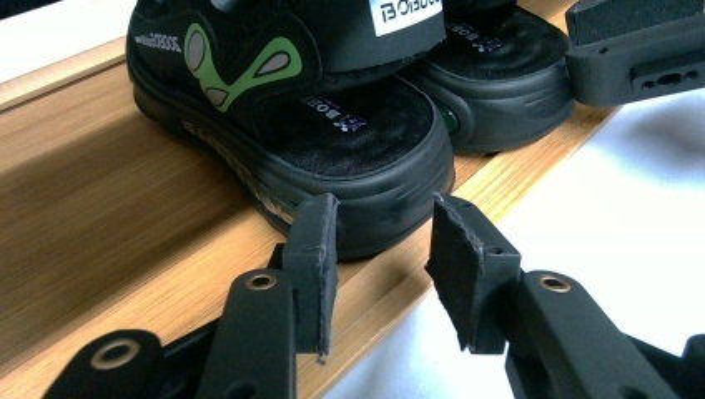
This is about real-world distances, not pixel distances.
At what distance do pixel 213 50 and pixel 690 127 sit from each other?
0.206m

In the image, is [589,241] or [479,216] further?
[589,241]

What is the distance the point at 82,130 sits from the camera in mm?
173

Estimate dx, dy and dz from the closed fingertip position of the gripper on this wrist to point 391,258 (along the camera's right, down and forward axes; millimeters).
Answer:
(3, 14, 9)

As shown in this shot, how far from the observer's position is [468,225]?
7.8cm

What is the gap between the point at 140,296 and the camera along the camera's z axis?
0.402ft

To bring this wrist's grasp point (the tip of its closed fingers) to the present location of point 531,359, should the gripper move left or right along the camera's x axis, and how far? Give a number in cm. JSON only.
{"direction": "right", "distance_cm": 2.0}

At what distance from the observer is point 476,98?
0.131 meters

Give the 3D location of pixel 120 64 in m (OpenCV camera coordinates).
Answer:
(-0.132, -0.077, 0.204)

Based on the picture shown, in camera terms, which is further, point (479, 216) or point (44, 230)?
point (44, 230)

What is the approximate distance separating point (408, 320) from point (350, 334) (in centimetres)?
2.2

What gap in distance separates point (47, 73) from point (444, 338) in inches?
9.64

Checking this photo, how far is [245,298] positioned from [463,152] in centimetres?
12.1

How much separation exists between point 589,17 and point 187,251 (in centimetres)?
17.6

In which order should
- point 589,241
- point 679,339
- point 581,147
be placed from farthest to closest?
1. point 581,147
2. point 589,241
3. point 679,339

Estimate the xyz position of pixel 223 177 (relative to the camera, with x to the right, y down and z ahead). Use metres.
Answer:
(-0.054, -0.009, 0.152)

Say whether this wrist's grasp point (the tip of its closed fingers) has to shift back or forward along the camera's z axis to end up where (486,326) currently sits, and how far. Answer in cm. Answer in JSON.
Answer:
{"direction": "back", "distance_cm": 4.0}

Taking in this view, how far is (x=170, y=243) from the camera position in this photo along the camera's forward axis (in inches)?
5.29

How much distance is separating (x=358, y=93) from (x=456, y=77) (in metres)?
0.037

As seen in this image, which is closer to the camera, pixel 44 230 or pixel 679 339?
pixel 679 339

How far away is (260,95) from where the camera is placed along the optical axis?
0.108 metres

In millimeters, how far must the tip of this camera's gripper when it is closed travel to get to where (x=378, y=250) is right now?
13

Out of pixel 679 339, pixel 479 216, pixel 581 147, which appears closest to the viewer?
pixel 479 216

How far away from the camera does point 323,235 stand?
7.3cm

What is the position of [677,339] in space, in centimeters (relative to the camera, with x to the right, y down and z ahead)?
(10.2, 4.4, 11.2)

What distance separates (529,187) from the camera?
0.449ft

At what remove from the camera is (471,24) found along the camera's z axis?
0.156 metres
